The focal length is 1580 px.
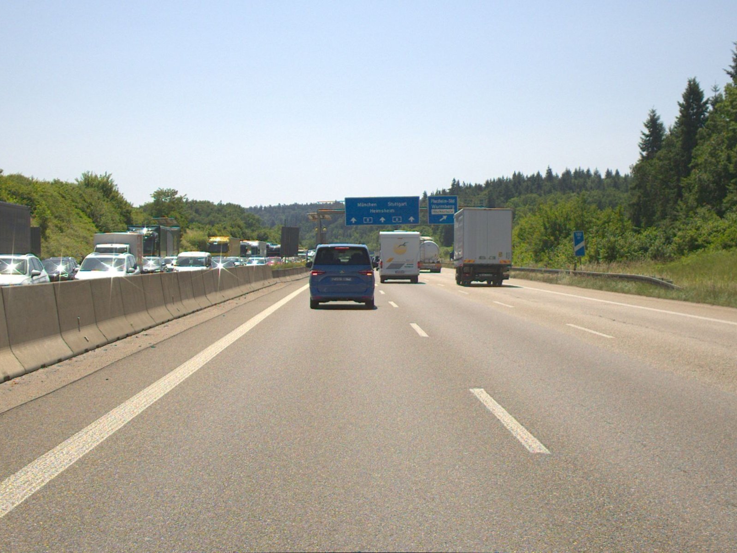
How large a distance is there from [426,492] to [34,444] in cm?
381

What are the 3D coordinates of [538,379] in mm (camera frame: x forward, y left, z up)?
(19403, -2092, -1262)

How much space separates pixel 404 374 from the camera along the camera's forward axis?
2010 centimetres

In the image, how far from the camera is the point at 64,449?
12.3 metres

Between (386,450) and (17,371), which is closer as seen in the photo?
(386,450)

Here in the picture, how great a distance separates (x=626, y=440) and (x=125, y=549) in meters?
6.13

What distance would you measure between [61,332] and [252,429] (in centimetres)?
981

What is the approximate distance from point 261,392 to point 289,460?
5.79 meters

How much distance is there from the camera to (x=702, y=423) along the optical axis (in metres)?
14.5

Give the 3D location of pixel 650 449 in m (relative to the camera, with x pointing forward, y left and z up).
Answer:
(12.51, -2.23, -1.35)

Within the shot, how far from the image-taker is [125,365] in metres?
21.6

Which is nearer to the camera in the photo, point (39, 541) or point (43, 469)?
point (39, 541)

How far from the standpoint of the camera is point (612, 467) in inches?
450

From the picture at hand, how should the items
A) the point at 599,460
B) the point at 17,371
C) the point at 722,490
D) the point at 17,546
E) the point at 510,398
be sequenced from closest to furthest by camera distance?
1. the point at 17,546
2. the point at 722,490
3. the point at 599,460
4. the point at 510,398
5. the point at 17,371

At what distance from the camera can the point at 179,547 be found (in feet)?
26.8

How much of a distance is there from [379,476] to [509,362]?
11.7 m

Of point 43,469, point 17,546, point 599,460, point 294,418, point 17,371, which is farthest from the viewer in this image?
point 17,371

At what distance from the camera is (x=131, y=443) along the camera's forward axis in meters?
12.7

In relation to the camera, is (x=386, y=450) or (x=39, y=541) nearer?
(x=39, y=541)

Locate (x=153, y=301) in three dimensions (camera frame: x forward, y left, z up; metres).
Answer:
(33.36, 4.55, -0.52)

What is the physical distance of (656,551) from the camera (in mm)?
8152

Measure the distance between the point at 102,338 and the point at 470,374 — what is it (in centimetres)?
788

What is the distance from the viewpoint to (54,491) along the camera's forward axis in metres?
10.1
